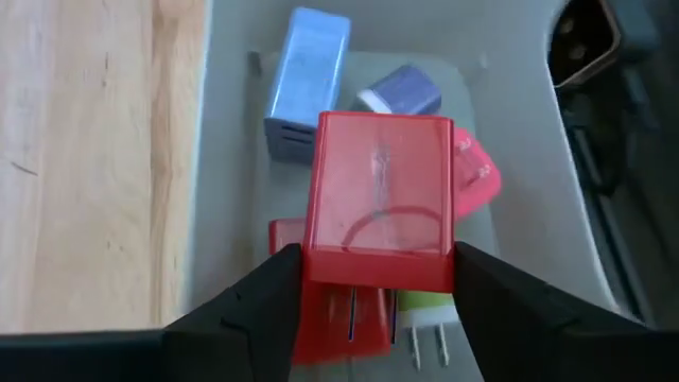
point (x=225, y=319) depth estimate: 0.061 meters
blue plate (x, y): no blue plate in view
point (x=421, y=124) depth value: 0.106 meters
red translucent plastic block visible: yes
